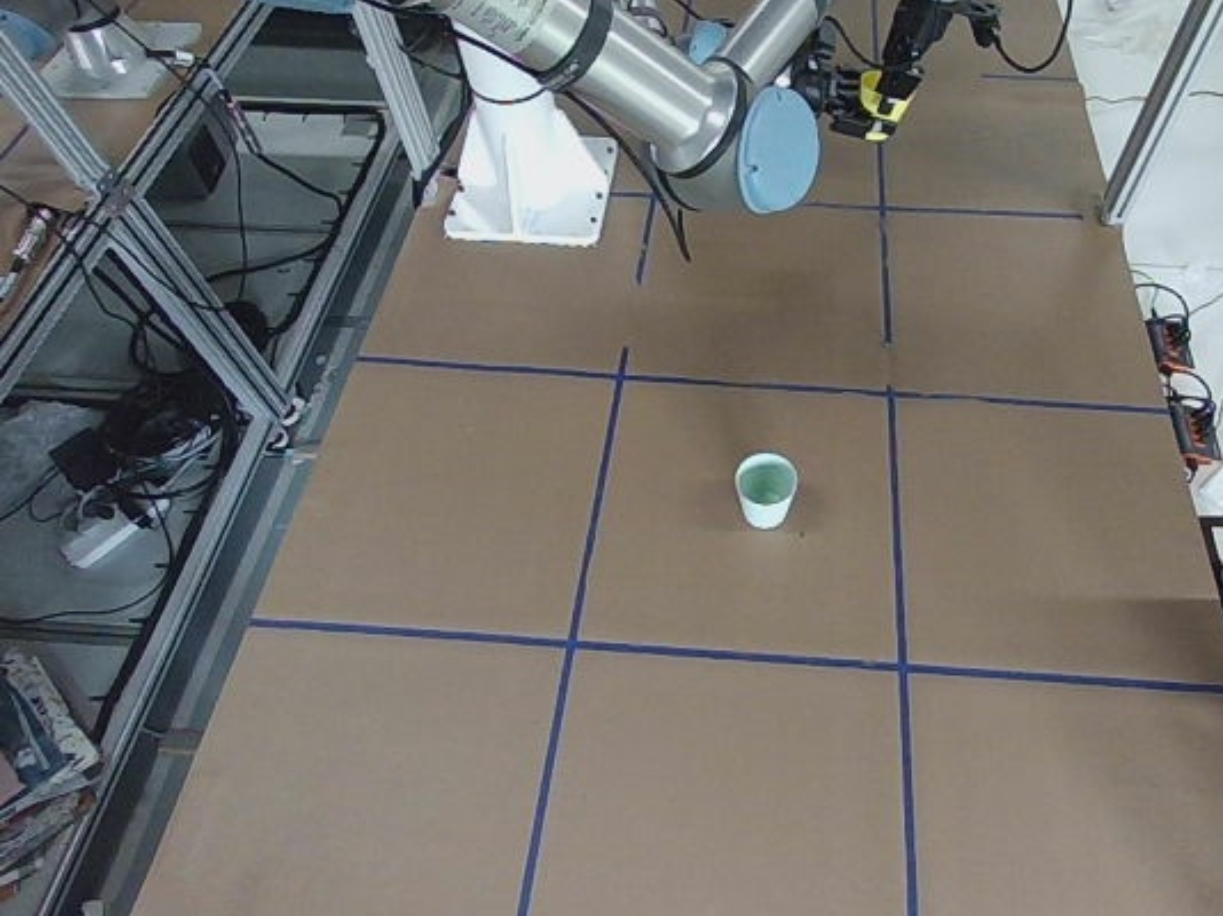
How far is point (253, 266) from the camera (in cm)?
233.0
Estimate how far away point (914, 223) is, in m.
1.44
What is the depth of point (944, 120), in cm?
161.1
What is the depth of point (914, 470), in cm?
116.1
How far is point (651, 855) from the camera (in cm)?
89.3
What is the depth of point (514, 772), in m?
0.94
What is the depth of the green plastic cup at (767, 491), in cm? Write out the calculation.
Edges: (767, 452), (767, 530)
Actual size ≈ 10.2 cm
Size in pixels = 530 − 452 = 78 px
Focal length ≈ 850 px
Distance = focal length × actual size ÷ size in pixels = 850 × 10.2 ÷ 78 = 111.2 cm
